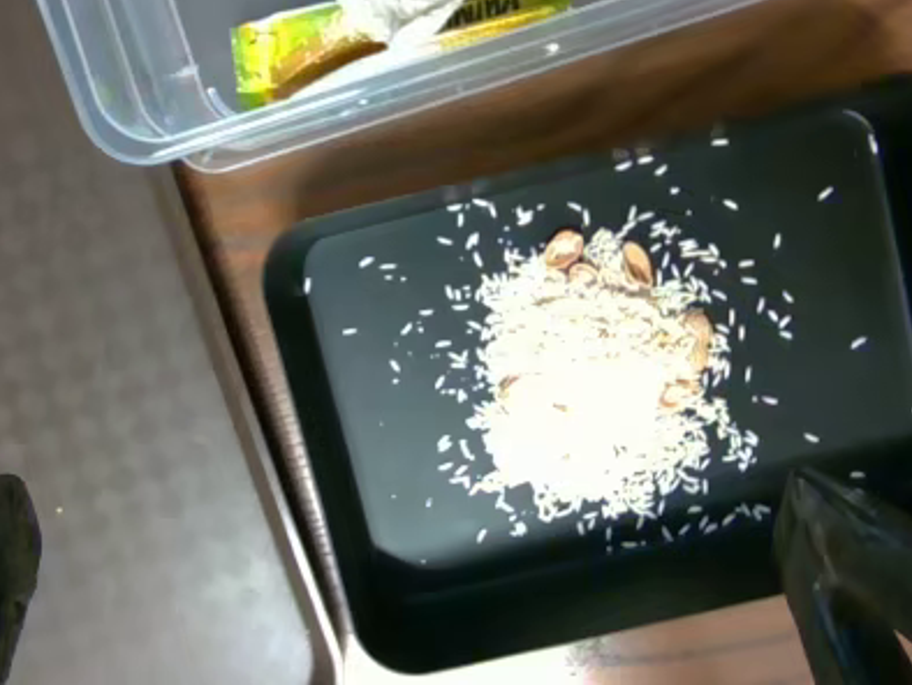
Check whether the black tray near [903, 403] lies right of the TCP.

Yes

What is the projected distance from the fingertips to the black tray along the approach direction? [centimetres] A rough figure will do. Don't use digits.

Twenty centimetres

